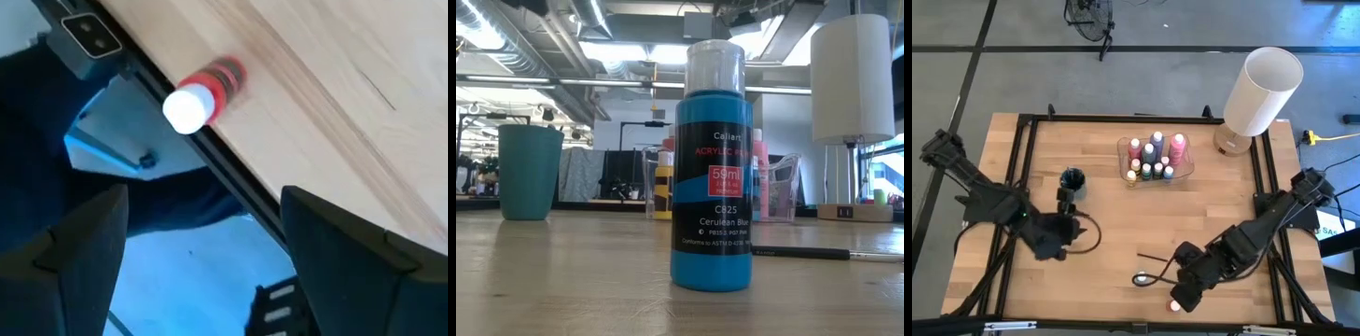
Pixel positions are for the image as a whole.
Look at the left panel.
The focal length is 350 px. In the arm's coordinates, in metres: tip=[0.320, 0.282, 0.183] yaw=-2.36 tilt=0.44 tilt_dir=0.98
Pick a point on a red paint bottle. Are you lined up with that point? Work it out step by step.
Red paint bottle: pixel (199, 95)
Spot straight below the gripper: (295, 67)
Offset right in the image ≈ -0.042 m
Offset up in the image ≈ 0.000 m
Image right, in the arm's axes = (cos(yaw), sin(yaw)) = (cos(-2.36), sin(-2.36)) = (-0.710, -0.704)
Image up, in the arm's axes = (-sin(yaw), cos(yaw)) = (0.704, -0.710)
Move = offset right * image right + offset up * image up = -0.042 * (-0.710, -0.704) + 0.000 * (0.704, -0.710) = (0.030, 0.030) m
Target = tip + move = (0.320, 0.282) + (0.030, 0.030) = (0.350, 0.312) m
Distance to move = sqrt(0.030^2 + 0.030^2) = 0.042 m
Lined up (within 0.02 m)? 0.042 >= 0.02, so no
